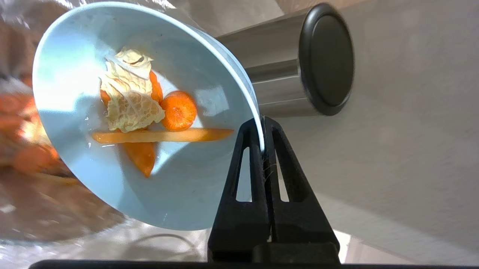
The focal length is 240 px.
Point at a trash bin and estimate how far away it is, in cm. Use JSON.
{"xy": [293, 52], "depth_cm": 39.5}
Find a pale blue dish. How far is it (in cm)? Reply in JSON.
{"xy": [170, 200], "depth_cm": 16.9}
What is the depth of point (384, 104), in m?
0.475
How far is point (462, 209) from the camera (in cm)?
33.2
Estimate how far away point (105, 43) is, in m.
0.134
